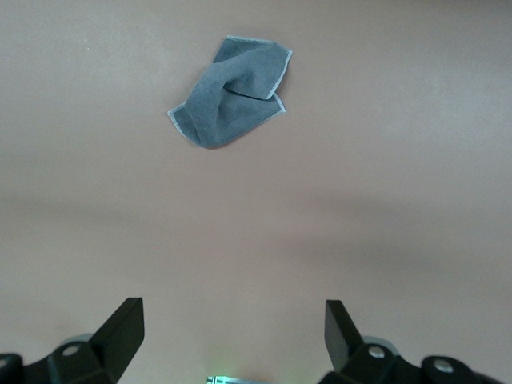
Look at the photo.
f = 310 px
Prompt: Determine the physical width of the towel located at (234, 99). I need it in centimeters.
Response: About 13.2cm across.

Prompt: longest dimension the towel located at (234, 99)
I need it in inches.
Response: I'd say 8.4in.

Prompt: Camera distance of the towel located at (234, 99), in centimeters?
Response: 51.6cm or so.

